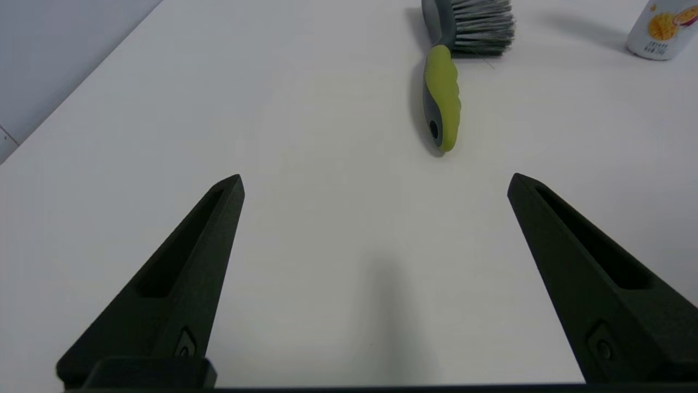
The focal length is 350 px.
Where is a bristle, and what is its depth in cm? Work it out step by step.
Position in the image: (483, 15)
Edges: (456, 27), (513, 27)
Size in the image = 513 - 456 = 57 px
Actual size ~ 5.7 cm
Distance = focal length * actual size / size in the image = 350 * 5.7 / 57 = 35.0 cm
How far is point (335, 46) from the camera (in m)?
0.389
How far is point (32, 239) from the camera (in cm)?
21.9
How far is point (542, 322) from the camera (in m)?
0.182
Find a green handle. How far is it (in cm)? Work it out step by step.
Position in the image: (442, 102)
Edges: (423, 98), (458, 98)
Size in the image = 458 - 423 = 35 px
Actual size ~ 2.7 cm
Distance = focal length * actual size / size in the image = 350 * 2.7 / 35 = 27.0 cm
